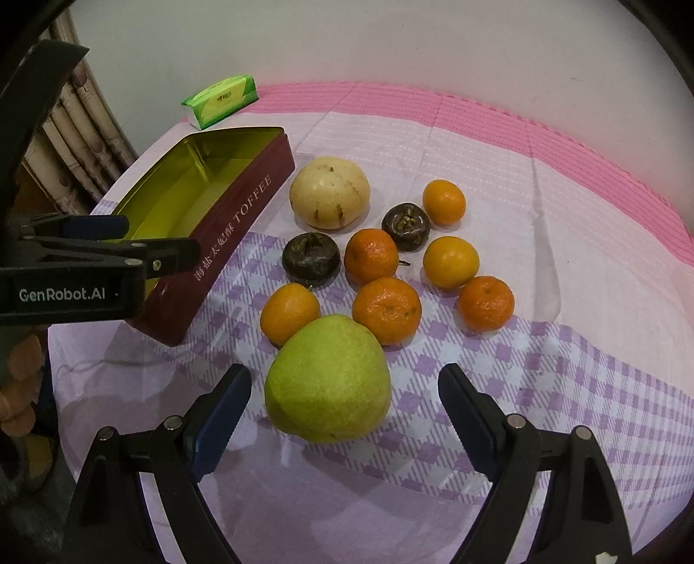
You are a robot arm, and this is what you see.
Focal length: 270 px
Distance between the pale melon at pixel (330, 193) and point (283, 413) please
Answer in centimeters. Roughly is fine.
Around 15 cm, point to point.
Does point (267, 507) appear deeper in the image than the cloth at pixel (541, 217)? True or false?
false
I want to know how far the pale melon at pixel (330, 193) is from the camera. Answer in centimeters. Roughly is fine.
The pale melon at pixel (330, 193) sits about 19 cm away.
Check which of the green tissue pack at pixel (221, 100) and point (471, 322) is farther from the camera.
The green tissue pack at pixel (221, 100) is further.
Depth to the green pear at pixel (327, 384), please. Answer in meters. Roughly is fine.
0.11 m from the camera.
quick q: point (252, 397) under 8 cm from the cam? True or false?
false
